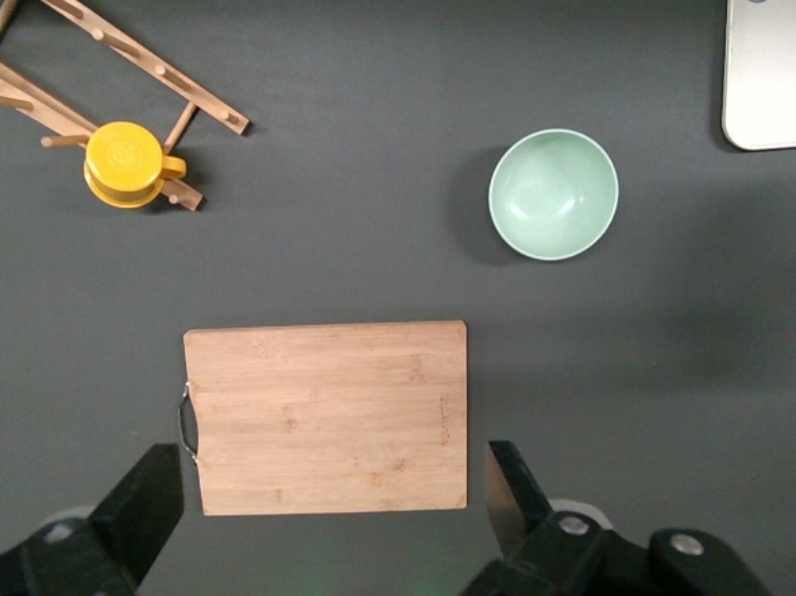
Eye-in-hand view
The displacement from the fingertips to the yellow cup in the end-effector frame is 22 cm to the left, 13 cm up and 33 cm forward.
